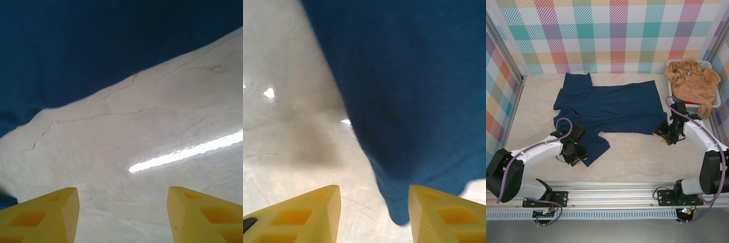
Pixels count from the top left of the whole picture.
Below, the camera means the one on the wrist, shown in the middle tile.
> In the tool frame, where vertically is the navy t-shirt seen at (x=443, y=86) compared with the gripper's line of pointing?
up 4.5 centimetres
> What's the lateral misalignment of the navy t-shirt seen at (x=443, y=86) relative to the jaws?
right 3.2 centimetres
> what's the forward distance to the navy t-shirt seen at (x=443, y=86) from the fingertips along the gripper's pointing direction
2.2 centimetres
